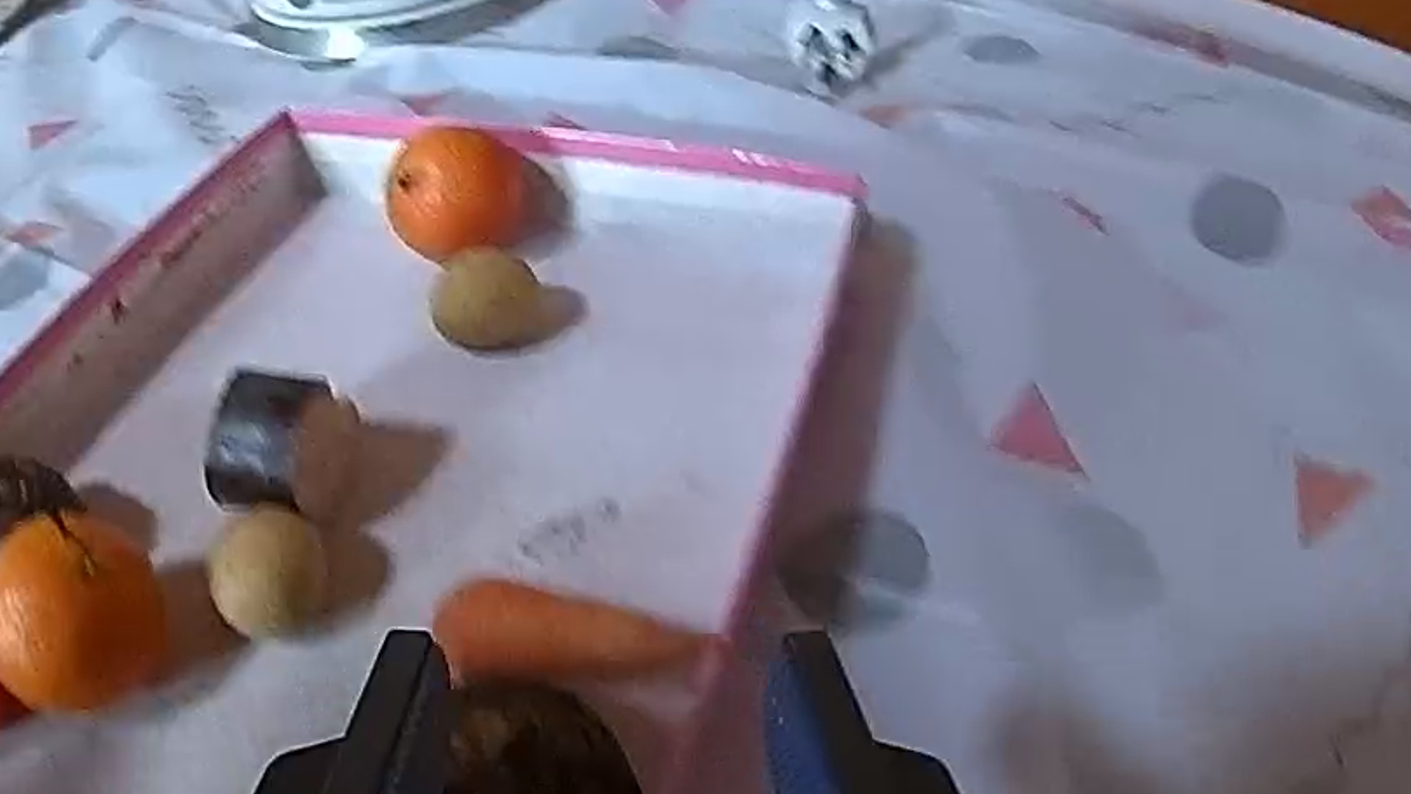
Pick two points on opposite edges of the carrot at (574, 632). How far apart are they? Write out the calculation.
Actual span ≈ 5.5 cm
Opposite edges: (431, 627), (720, 638)
Span in the image = √((720 - 431)² + (638 - 627)²) = 289 px
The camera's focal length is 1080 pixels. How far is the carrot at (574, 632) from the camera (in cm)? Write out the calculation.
Depth = focal length · actual span / span in the image = 1080 · 5.5 / 289 = 20.6 cm
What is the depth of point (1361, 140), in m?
0.334
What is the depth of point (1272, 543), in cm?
21.8
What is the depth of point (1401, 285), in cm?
26.5
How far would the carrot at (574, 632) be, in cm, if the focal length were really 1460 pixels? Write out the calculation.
Depth = focal length · actual span / span in the image = 1460 · 5.5 / 289 = 27.8 cm
